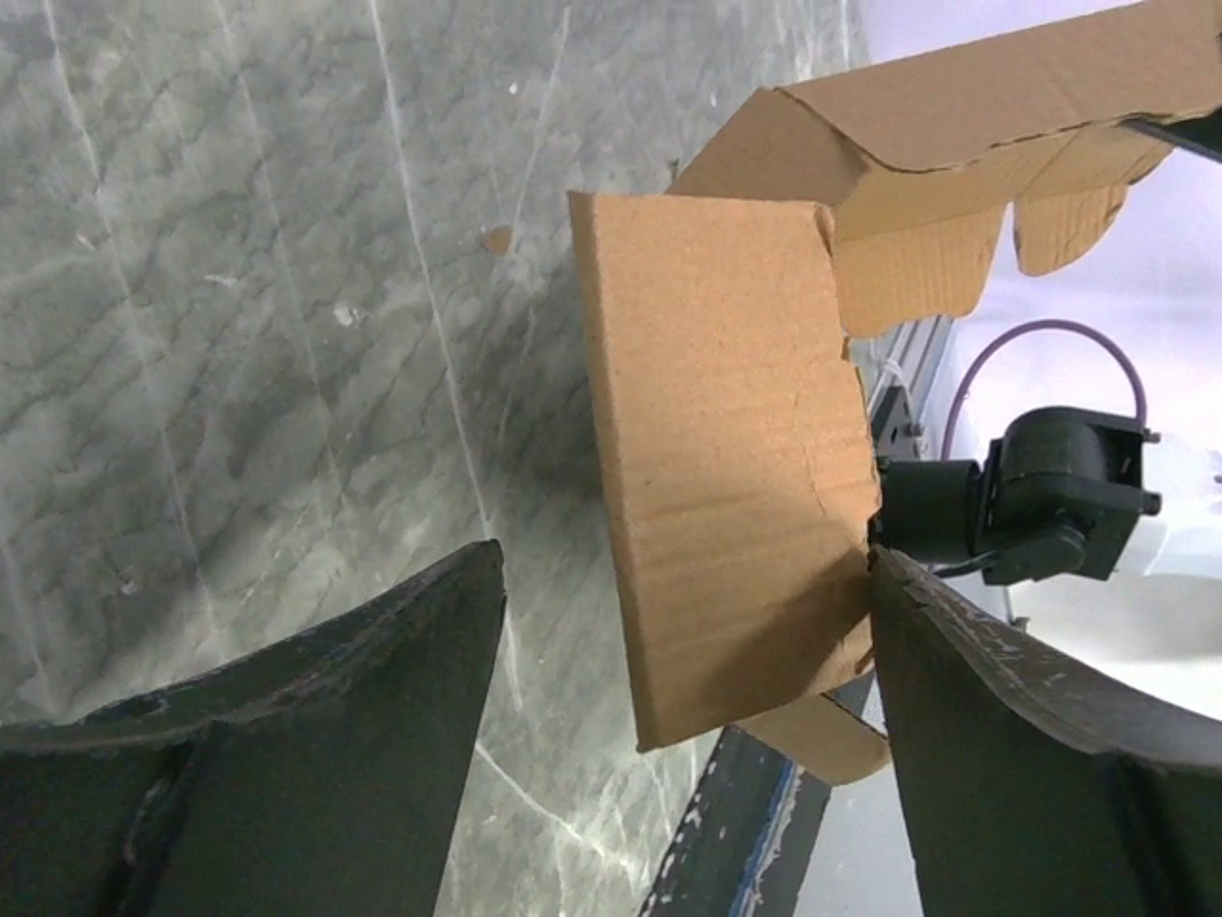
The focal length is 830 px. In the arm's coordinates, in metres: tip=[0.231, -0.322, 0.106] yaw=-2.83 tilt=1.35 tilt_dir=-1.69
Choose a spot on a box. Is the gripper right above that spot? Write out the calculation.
Box: at (812, 239)
Where the gripper would land: (348, 572)
Offset right in the picture ~ -0.003 m
Offset up in the picture ~ 0.056 m
Picture right, in the arm's axes = (cos(yaw), sin(yaw)) = (cos(-2.83), sin(-2.83)) = (-0.952, -0.307)
Picture up, in the arm's axes = (-sin(yaw), cos(yaw)) = (0.307, -0.952)
Move = offset right * picture right + offset up * picture up = -0.003 * (-0.952, -0.307) + 0.056 * (0.307, -0.952) = (0.020, -0.052) m
Target = tip + move = (0.231, -0.322) + (0.020, -0.052) = (0.251, -0.374) m
Length of the move = sqrt(0.020**2 + (-0.052)**2) = 0.056 m
Lined up (within 0.02 m)? 0.056 >= 0.02, so no
